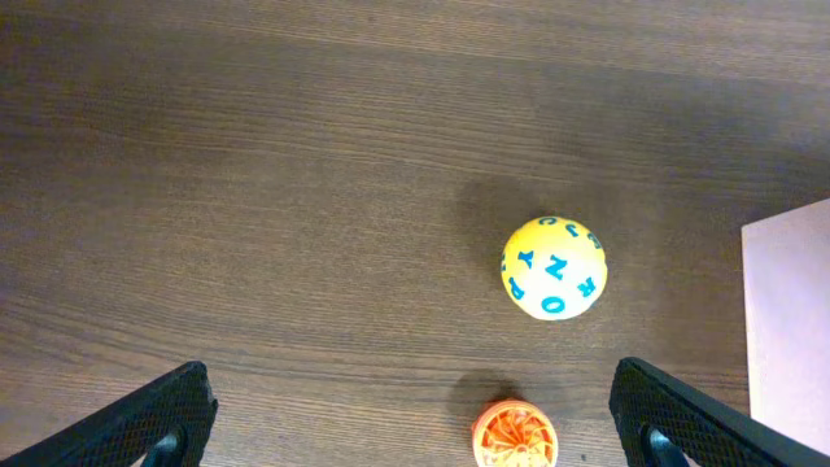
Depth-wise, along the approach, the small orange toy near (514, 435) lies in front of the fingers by 0.107m.
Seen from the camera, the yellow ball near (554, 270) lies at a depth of 0.245m.
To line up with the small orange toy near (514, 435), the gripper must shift right.
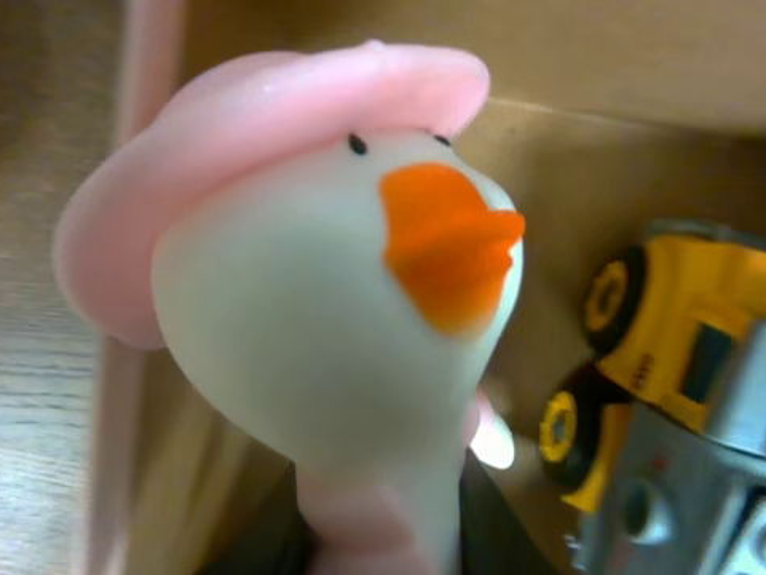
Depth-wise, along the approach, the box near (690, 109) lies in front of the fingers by 0.103m.
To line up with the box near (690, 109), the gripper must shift right.
